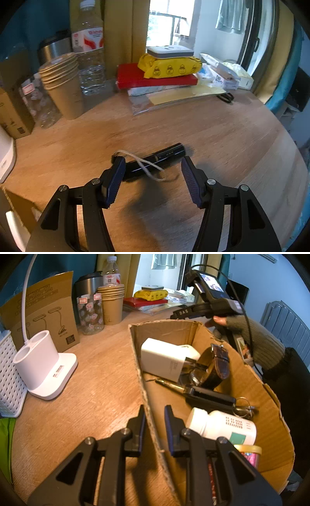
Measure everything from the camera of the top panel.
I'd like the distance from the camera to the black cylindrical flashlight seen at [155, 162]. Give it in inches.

5 in

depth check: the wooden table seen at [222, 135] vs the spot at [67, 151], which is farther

the wooden table seen at [222, 135]

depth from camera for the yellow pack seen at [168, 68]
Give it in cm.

22 cm

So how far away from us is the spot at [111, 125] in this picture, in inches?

8 in

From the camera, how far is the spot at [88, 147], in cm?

16 cm

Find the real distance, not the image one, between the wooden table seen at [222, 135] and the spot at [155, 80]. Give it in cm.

17 cm

